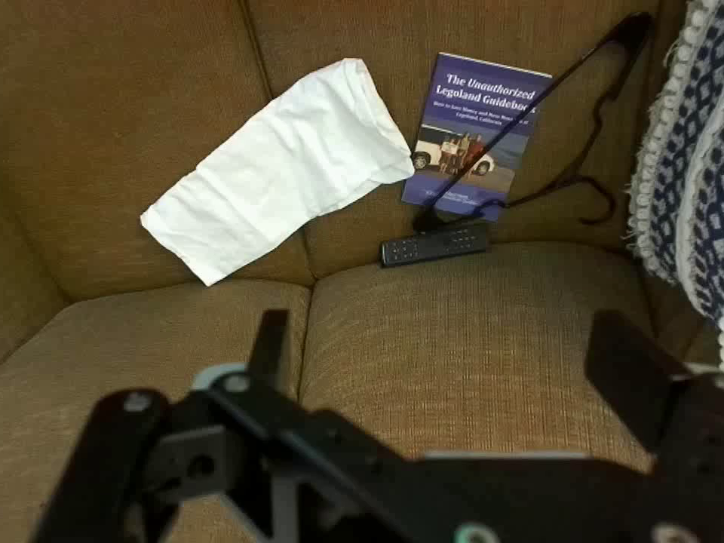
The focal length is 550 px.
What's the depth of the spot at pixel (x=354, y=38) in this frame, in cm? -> Approx. 76.3 cm.
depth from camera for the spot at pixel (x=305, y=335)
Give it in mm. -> Approx. 883 mm.
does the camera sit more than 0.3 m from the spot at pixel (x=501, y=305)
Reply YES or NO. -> YES.
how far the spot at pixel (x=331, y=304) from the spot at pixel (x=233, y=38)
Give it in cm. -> Approx. 42.2 cm.
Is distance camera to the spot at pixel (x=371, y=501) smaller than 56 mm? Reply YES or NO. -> NO.
